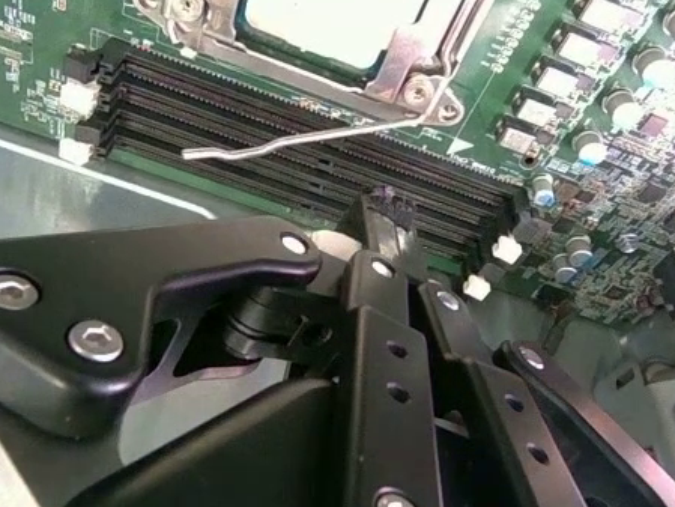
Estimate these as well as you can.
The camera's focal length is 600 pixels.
Ranking the spot at pixel [63, 125] and the cover near [409, 57] by distance from the camera, which comes out farther? -> The spot at pixel [63, 125].
Kindly provide the distance between the spot at pixel [63, 125] and the cover near [409, 57]. I need it in inches. -> ~4.7 inches.
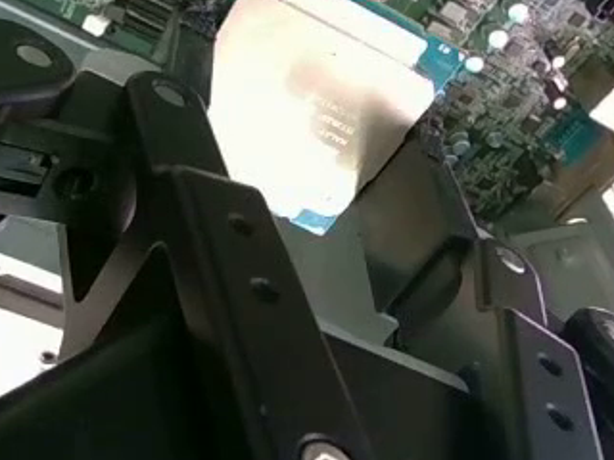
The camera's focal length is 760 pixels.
Ranking the spot at pixel [52, 165] and the spot at pixel [94, 378] by distance from the camera, which comes out farther? -> The spot at pixel [52, 165].
Kindly provide the distance between the spot at pixel [543, 119] and the spot at pixel [52, 165]. I need it in inches. -> ~11.7 inches.
